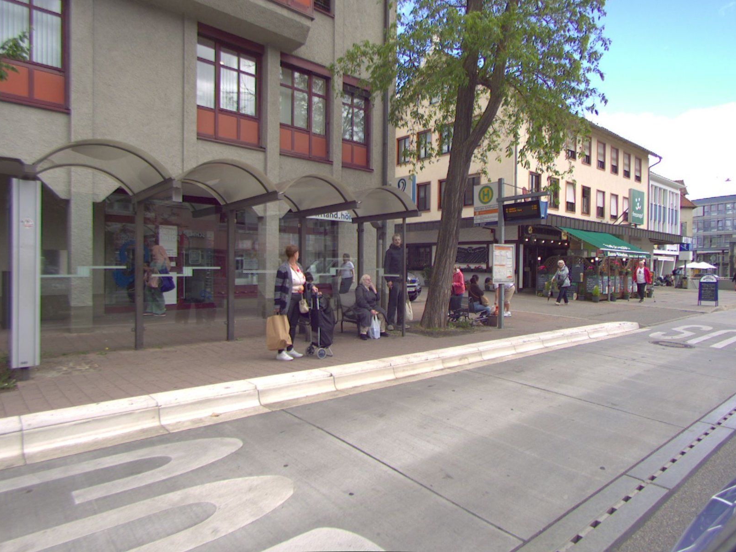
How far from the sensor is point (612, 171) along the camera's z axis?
98.6ft

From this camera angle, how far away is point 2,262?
9.37 metres

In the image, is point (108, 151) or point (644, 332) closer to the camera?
point (108, 151)

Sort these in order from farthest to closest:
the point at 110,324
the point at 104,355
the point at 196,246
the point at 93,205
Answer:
the point at 196,246 → the point at 93,205 → the point at 110,324 → the point at 104,355

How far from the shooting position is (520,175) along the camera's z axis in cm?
2297

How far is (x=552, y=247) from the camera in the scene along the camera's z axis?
2617 cm

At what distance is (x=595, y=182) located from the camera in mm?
28542

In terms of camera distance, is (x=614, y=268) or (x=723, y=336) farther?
(x=614, y=268)

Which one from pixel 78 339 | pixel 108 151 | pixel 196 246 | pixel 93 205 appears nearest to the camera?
pixel 78 339

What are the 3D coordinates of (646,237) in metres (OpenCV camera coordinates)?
(20.15, -2.71, 33.36)

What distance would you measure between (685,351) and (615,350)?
4.54 feet

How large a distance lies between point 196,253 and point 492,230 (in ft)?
49.7

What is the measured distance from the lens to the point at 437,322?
1015 cm

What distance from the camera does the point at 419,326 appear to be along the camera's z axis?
10152 millimetres

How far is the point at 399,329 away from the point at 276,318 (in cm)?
385

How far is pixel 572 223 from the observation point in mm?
22034

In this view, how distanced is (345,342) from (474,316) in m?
4.02

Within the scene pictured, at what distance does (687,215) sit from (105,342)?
59.9 m

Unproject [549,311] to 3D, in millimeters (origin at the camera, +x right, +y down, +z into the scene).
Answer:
(5982, 1113, 15144)

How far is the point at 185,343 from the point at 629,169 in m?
34.0

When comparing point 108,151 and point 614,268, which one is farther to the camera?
point 614,268

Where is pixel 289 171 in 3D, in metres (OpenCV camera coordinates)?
(-1.97, -2.52, 11.37)

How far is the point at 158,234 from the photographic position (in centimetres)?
1161
